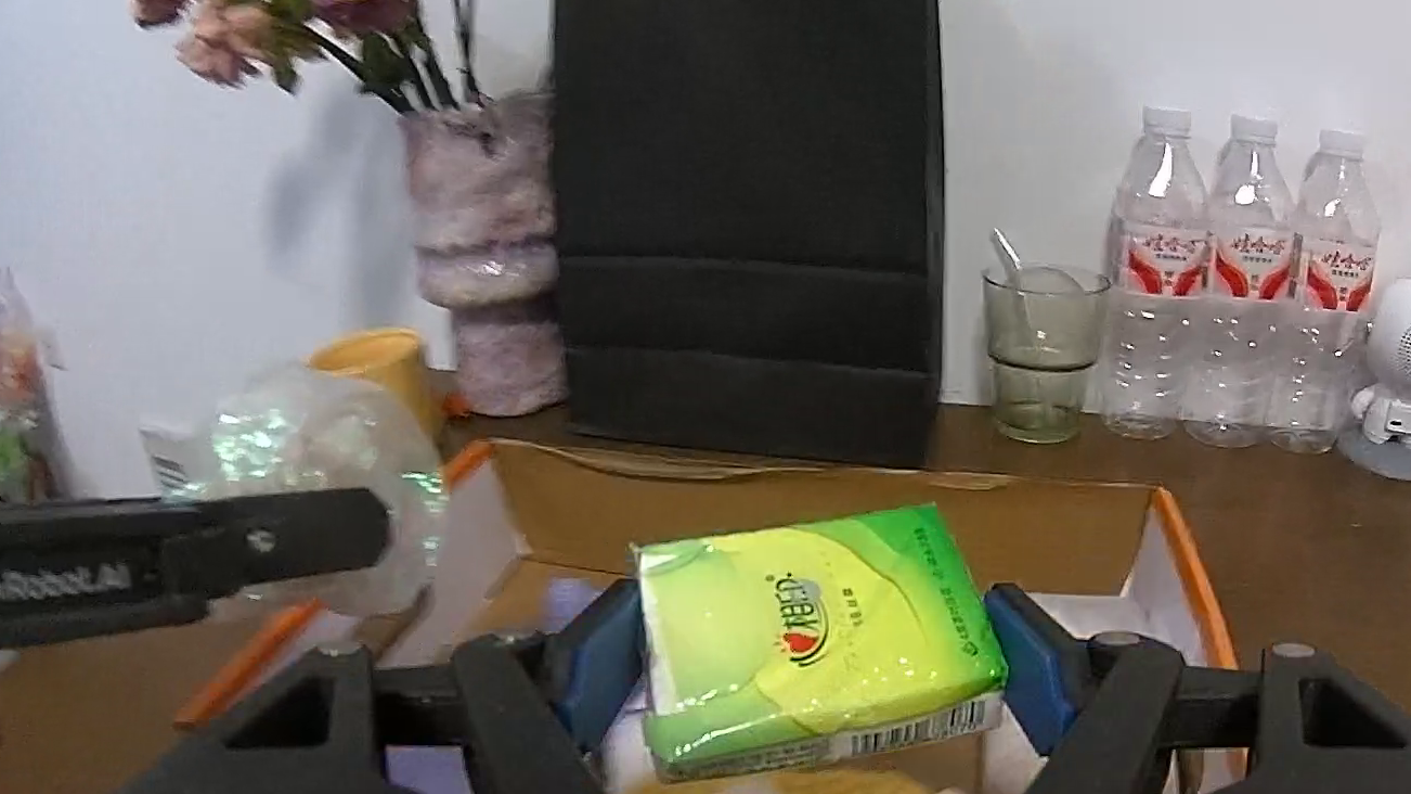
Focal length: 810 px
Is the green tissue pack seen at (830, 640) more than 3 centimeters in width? Yes.
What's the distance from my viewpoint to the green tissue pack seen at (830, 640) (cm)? 12.2
